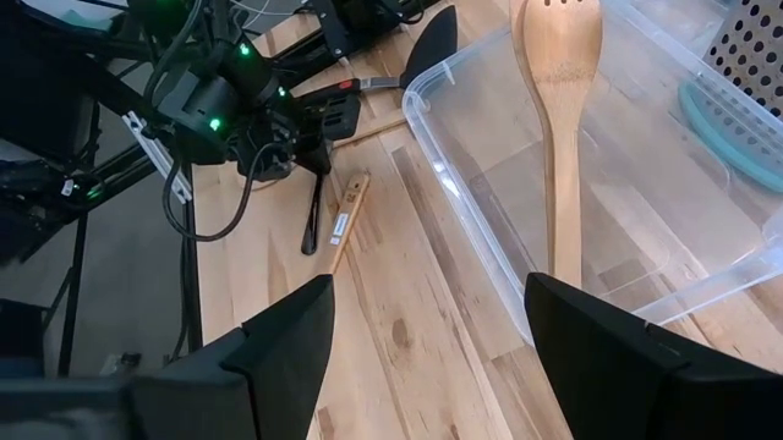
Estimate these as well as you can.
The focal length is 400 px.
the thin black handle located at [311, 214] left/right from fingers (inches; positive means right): -4.9
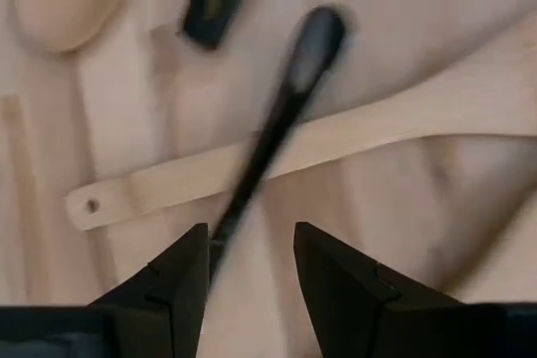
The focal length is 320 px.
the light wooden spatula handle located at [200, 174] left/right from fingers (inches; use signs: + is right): -0.9
